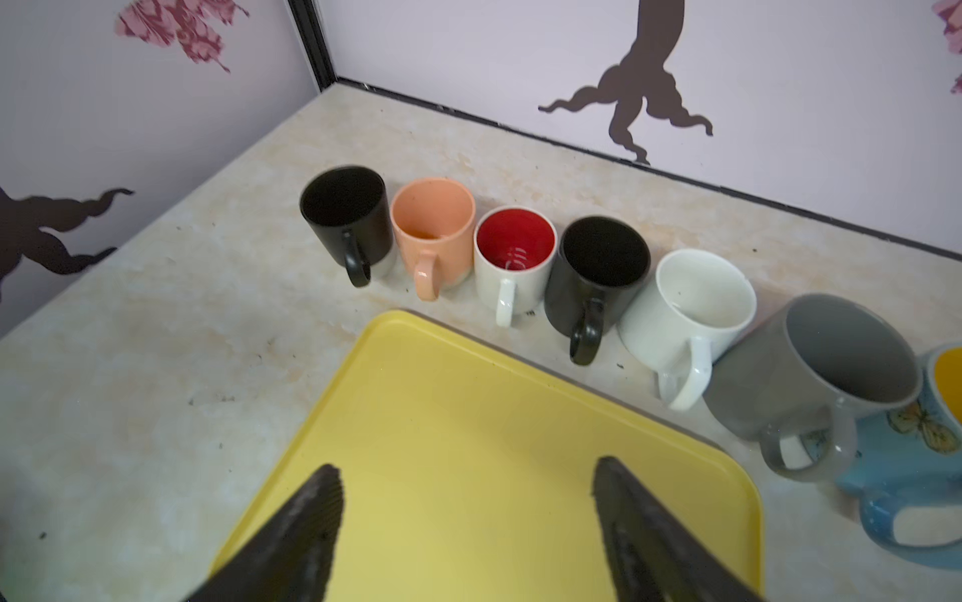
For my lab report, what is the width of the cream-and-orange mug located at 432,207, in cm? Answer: 7.7
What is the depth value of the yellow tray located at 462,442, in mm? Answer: 311
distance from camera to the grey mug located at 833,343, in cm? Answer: 26.9
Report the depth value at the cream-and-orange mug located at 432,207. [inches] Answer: 15.3
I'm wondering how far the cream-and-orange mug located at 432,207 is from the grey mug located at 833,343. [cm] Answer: 37.5
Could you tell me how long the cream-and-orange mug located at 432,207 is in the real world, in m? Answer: 0.115
